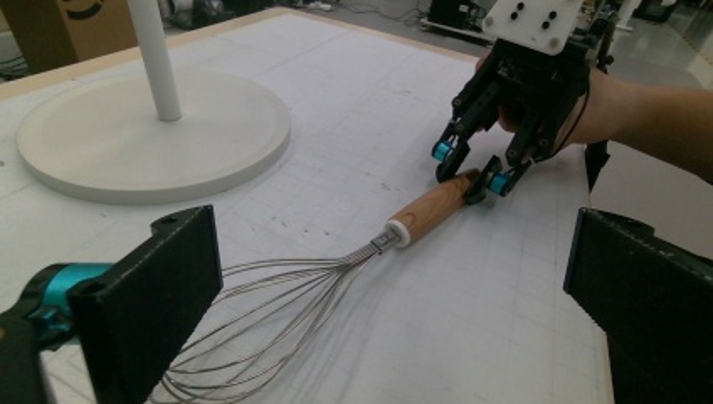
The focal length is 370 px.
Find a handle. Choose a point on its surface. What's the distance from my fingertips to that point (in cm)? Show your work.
Where the fingertips would meet: at (387, 226), depth ≈ 11.4 cm
Handle: at (424, 214), depth ≈ 24.7 cm
Ahead = object depth - fingertip depth = 24.7 - 11.4 = 13.3 cm
Right of the fingertips ≈ 3.6 cm
Down from the fingertips ≈ 0.1 cm
Straight-line distance = sqrt(ahead^2 + right^2 + down^2) = sqrt(13.3^2 + 3.6^2 + 0.1^2) = 13.8 cm
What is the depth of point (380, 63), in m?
0.522
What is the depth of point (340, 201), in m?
0.277
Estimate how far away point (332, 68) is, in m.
0.482
